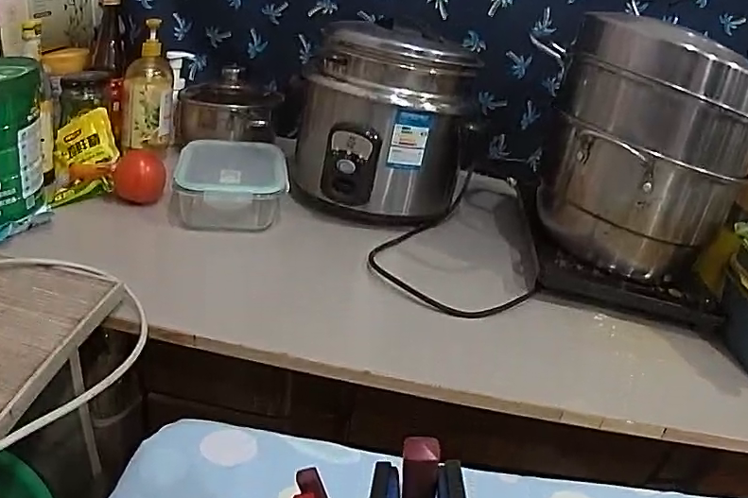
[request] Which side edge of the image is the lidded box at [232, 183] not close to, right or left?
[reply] Right.
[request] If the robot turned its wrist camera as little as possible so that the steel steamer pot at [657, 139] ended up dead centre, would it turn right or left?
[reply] Right.
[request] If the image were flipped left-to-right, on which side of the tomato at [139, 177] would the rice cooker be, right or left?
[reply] Left.
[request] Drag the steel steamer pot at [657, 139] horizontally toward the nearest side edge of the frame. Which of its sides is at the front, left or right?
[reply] Right.
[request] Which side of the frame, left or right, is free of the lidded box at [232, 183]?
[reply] Right.
